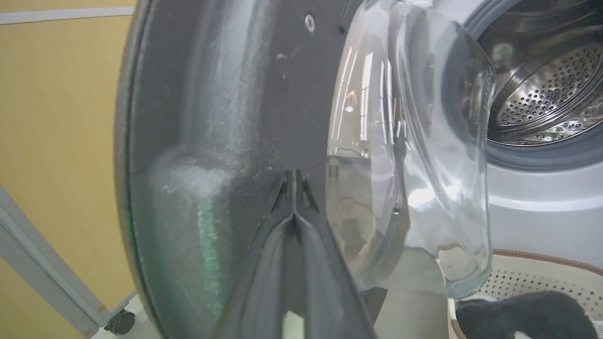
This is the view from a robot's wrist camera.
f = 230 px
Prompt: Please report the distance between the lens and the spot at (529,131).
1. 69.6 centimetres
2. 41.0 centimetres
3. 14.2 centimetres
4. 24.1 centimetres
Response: 2

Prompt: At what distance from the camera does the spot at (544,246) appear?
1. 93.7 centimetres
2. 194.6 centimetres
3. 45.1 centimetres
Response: 3

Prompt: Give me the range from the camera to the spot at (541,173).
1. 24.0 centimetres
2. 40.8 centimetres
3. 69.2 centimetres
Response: 2

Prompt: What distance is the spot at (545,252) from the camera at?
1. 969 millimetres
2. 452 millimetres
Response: 2

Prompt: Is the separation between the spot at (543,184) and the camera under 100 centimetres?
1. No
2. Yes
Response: 2

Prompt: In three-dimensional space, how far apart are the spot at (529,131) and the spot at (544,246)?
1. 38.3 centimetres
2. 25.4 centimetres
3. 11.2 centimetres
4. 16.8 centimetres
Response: 2

